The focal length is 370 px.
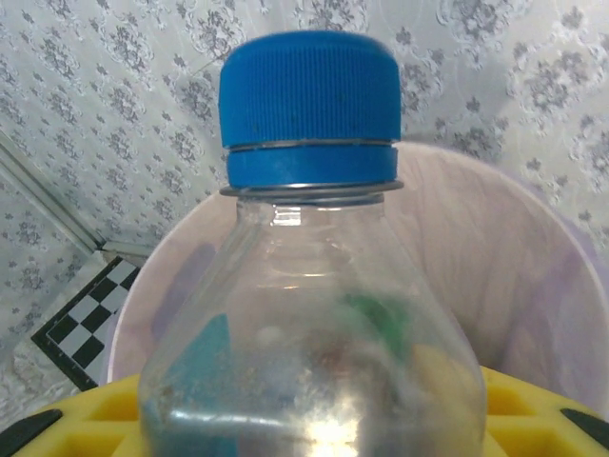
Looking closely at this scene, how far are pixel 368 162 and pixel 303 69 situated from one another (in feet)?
0.07

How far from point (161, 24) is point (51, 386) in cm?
53.9

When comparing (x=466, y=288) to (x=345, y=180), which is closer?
(x=345, y=180)

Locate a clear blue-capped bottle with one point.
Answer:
(310, 286)

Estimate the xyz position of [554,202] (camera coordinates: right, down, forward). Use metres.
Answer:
(0.251, -0.027, 0.372)

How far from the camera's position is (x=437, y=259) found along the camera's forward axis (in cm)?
32.7

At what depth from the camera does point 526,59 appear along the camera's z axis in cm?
28.5

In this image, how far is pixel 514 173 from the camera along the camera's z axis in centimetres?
36.3

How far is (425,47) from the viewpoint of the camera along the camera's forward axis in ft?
0.99

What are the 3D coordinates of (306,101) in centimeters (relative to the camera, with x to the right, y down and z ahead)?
(0.0, -2.3, 6.6)

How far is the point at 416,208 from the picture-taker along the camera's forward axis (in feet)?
0.99

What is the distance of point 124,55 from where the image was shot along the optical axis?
407 mm

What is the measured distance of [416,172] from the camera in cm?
27.8

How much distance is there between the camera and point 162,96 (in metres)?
0.43

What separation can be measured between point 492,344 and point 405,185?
0.495ft

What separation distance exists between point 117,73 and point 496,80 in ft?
1.32

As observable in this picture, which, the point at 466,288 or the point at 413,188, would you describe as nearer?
the point at 413,188

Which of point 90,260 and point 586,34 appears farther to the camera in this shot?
point 90,260
